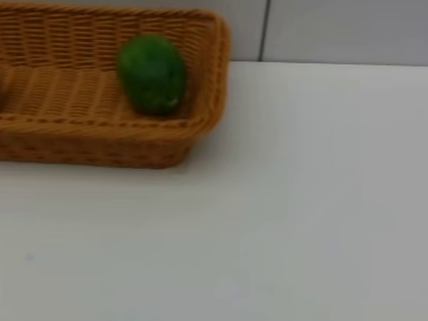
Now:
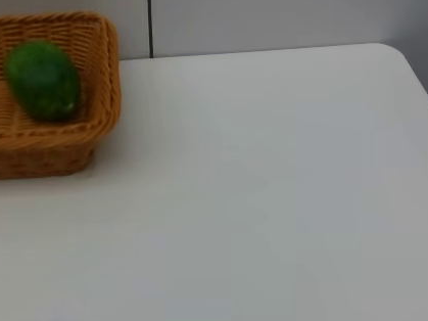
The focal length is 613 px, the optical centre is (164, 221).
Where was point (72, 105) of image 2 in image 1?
[175, 101]
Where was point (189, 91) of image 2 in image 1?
[296, 99]
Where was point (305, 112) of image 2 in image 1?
[418, 135]
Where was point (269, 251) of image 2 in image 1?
[358, 275]
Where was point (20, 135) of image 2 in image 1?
[123, 125]
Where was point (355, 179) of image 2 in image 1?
out of view
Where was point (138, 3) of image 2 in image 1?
[256, 6]
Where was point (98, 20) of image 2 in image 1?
[214, 20]
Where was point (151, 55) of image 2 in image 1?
[261, 59]
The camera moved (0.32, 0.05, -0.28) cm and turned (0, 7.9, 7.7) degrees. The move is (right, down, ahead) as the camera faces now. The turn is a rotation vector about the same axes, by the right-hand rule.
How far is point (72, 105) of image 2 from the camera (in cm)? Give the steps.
In image 1: (175, 101)
Lens distortion: small
Corrected for the turn = (175, 101) rotated by (0, -7.9, -7.7) degrees = (74, 105)
Parallax in x = 74 - 72 = 2 px, too small to triangulate
Depth ~ 58.2 cm
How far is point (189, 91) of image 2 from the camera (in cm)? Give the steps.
In image 1: (296, 99)
Lens distortion: small
Corrected for the turn = (296, 99) rotated by (0, -7.9, -7.7) degrees = (193, 91)
Parallax in x = 193 - 189 = 4 px, too small to triangulate
Depth ~ 63.8 cm
